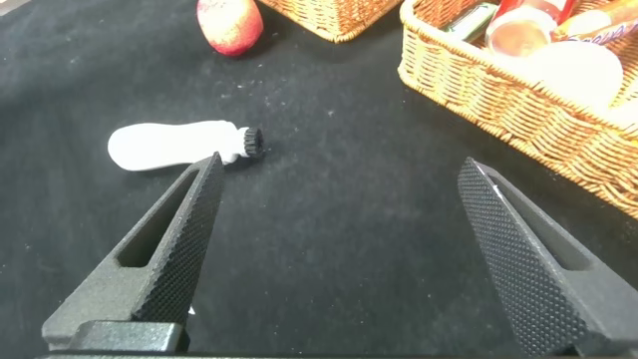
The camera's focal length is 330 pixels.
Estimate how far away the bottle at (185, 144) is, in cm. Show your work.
True span ≈ 15.1 cm
Endpoints: (108, 147), (262, 142)
Apparent span = √((262 − 108)² + (147 − 142)²) = 154 px
Depth = focal length × true span / apparent span = 330 × 15.1 / 154 = 32.4 cm
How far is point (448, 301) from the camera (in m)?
0.218
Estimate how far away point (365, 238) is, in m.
0.251
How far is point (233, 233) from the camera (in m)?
0.275
